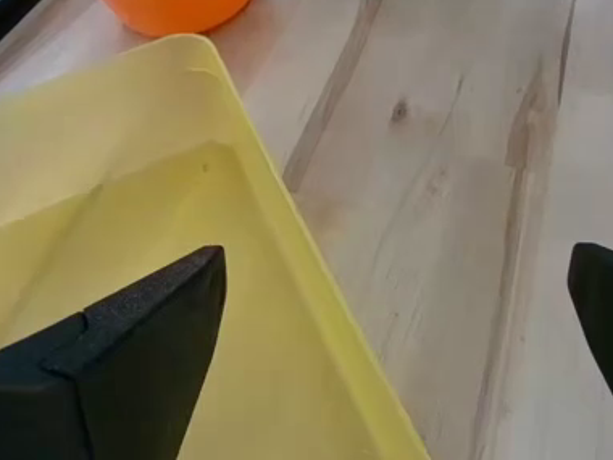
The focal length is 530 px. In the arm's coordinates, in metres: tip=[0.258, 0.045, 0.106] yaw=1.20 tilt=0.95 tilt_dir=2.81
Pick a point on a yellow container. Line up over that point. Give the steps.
Yellow container: pixel (26, 204)
Spot straight below the gripper: (397, 394)
Offset right in the picture ≈ -0.184 m
Offset up in the picture ≈ 0.093 m
Picture right, in the arm's axes = (cos(yaw), sin(yaw)) = (cos(1.20), sin(1.20)) = (0.362, 0.932)
Picture up, in the arm's axes = (-sin(yaw), cos(yaw)) = (-0.932, 0.362)
Move = offset right · picture right + offset up · picture up = -0.184 · (0.362, 0.932) + 0.093 · (-0.932, 0.362) = (-0.153, -0.138) m
Goal = tip + move = (0.258, 0.045) + (-0.153, -0.138) = (0.105, -0.093) m
Distance to move = √((-0.153)² + (-0.138)²) = 0.206 m
Lined up before moving (within 0.02 m)? 0.206 ≥ 0.02, so no
